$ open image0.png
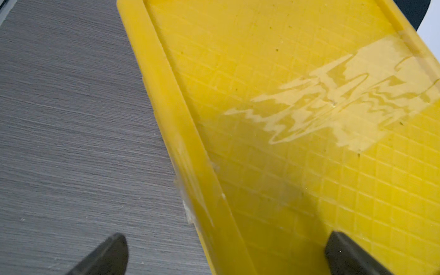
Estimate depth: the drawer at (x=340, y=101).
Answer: 11.6cm
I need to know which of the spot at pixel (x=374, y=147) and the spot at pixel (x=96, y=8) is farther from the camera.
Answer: The spot at pixel (x=96, y=8)
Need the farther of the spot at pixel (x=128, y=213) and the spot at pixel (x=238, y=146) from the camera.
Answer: The spot at pixel (x=128, y=213)
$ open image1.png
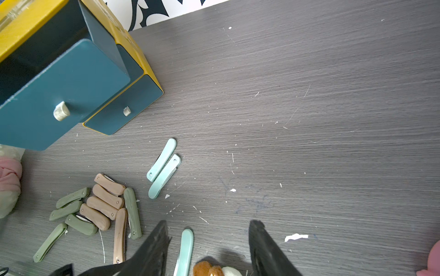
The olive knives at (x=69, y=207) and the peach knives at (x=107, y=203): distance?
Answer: 11.8cm
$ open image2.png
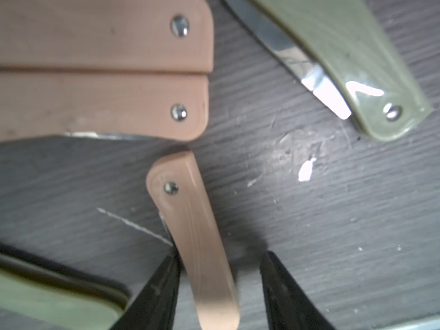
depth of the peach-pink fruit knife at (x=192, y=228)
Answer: 8.1cm
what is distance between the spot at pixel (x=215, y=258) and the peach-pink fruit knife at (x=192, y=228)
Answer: 1.9cm
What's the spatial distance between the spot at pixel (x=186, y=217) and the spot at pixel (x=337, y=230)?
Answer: 7.4cm
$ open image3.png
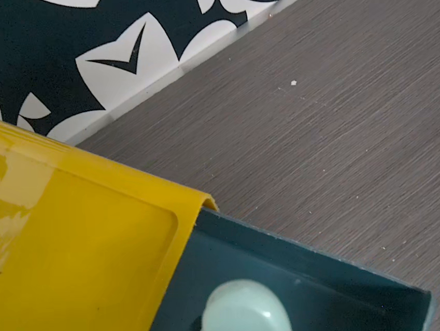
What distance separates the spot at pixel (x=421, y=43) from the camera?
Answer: 44.5cm
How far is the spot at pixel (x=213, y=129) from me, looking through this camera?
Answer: 45.1cm
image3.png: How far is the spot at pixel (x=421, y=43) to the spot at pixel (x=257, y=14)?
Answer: 23.2cm
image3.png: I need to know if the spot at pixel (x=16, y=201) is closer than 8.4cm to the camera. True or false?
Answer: False
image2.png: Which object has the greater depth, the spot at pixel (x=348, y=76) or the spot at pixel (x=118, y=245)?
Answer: The spot at pixel (x=118, y=245)
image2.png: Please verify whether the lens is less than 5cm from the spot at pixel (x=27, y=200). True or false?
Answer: False
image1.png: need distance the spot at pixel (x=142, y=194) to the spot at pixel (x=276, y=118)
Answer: 31.8cm
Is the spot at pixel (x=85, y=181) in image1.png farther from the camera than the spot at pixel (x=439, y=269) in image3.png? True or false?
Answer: True
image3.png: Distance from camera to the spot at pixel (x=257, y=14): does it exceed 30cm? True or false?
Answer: True
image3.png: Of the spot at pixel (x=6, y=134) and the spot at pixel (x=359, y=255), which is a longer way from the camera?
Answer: The spot at pixel (x=359, y=255)
